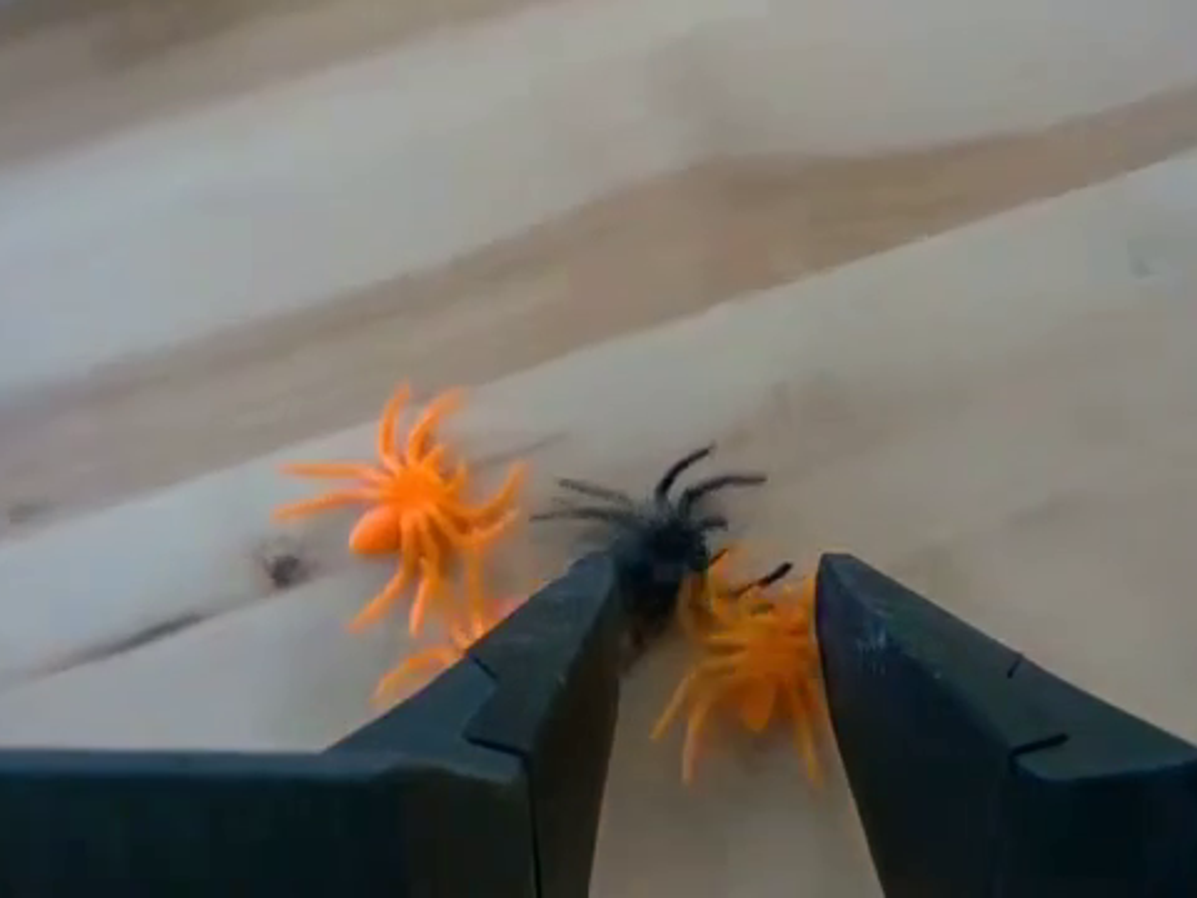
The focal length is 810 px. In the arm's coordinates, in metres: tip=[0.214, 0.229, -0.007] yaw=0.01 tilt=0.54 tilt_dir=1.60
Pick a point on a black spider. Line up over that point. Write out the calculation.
Black spider: pixel (657, 527)
Spot straight below the gripper: (726, 597)
Offset right in the image ~ -0.010 m
Offset up in the image ~ 0.010 m
Image right, in the arm's axes = (cos(yaw), sin(yaw)) = (cos(0.01), sin(0.01)) = (1.000, 0.010)
Image up, in the arm's axes = (-sin(yaw), cos(yaw)) = (-0.010, 1.000)
Move = offset right * image right + offset up * image up = -0.010 * (1.000, 0.010) + 0.010 * (-0.010, 1.000) = (-0.010, 0.010) m
New position = tip + move = (0.214, 0.229) + (-0.010, 0.010) = (0.204, 0.239) m
Distance to move = sqrt((-0.010)**2 + 0.010**2) = 0.014 m
Lined up to begin with (within 0.02 m)? 0.014 < 0.02, so yes
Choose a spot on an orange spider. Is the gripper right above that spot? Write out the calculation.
Orange spider: pixel (417, 525)
Spot straight below the gripper: (726, 597)
Offset right in the image ~ -0.043 m
Offset up in the image ~ 0.010 m
Image right, in the arm's axes = (cos(yaw), sin(yaw)) = (cos(0.01), sin(0.01)) = (1.000, 0.010)
Image up, in the arm's axes = (-sin(yaw), cos(yaw)) = (-0.010, 1.000)
Move = offset right * image right + offset up * image up = -0.043 * (1.000, 0.010) + 0.010 * (-0.010, 1.000) = (-0.043, 0.010) m
New position = tip + move = (0.214, 0.229) + (-0.043, 0.010) = (0.171, 0.239) m
Distance to move = sqrt((-0.043)**2 + 0.010**2) = 0.044 m
Lined up (within 0.02 m)? 0.044 >= 0.02, so no
